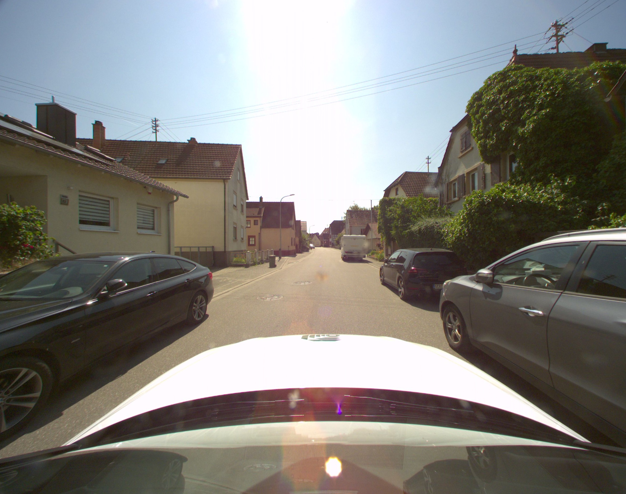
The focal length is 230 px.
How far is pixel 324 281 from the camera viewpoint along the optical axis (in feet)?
33.1

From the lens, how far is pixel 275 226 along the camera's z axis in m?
37.0

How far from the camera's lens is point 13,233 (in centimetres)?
473

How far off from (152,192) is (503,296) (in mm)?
13279

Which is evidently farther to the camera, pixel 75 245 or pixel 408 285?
pixel 75 245

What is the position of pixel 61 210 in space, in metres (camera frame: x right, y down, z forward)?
(-8.04, -1.10, 7.37)

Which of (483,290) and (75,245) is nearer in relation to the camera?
(483,290)

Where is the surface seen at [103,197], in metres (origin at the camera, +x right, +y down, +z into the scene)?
(-8.04, -1.80, 8.80)

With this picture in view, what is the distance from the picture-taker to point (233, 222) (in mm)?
19261

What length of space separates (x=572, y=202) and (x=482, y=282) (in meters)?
5.49

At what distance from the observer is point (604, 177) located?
5944 millimetres

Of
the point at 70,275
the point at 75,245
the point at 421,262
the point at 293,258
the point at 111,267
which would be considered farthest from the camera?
the point at 293,258

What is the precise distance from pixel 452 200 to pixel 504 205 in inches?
334

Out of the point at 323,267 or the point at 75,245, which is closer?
the point at 75,245

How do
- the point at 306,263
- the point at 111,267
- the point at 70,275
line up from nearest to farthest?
the point at 111,267, the point at 70,275, the point at 306,263

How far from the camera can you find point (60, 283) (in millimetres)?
3728

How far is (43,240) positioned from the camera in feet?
17.6

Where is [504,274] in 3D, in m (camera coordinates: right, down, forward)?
(2.11, 0.32, 2.65)

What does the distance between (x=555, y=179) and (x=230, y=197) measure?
1821 cm

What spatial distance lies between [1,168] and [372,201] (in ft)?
95.3

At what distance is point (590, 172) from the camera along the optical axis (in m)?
6.88

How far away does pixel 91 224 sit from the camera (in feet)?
28.0

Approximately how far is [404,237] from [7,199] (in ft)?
51.5
